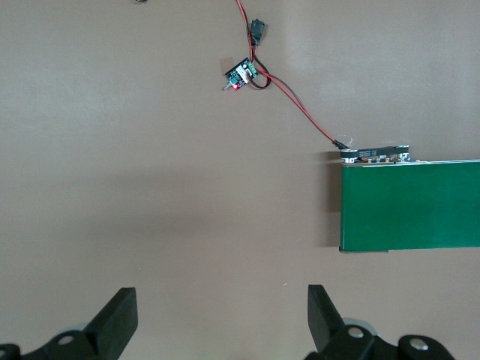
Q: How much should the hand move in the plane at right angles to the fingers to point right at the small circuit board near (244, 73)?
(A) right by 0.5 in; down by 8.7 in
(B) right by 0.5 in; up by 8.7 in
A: B
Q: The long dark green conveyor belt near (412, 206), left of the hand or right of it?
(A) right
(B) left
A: A
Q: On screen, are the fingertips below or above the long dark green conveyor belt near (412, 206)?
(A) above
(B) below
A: B
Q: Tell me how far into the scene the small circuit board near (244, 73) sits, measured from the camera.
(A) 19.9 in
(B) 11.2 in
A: A
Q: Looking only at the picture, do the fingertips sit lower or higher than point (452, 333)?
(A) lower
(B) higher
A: B
